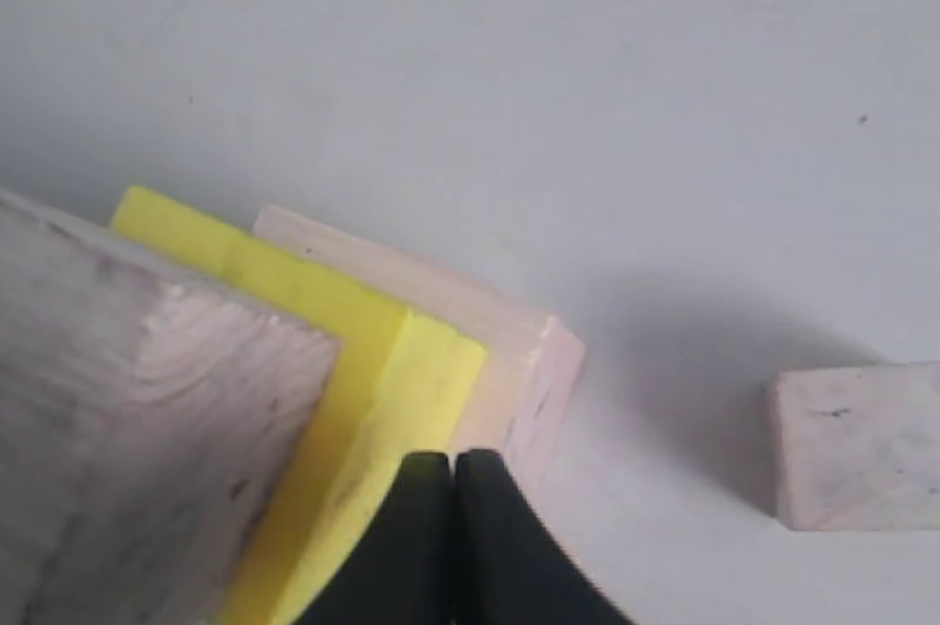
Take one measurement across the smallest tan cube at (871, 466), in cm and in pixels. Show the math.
Physical span ≈ 3.8 cm
Endpoints: (865, 368), (876, 530)
Span in the image = √((876 − 865)² + (530 − 368)²) = 162 px
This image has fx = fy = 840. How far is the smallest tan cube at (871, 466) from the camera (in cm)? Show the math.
Depth = focal length × physical span / span in the image = 840 × 3.8 / 162 = 19.7 cm
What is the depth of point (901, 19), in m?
0.253
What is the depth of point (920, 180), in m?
0.244
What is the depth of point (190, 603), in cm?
11.6
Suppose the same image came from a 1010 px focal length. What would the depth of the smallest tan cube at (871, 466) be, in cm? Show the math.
Depth = focal length × physical span / span in the image = 1010 × 3.8 / 162 = 23.7 cm
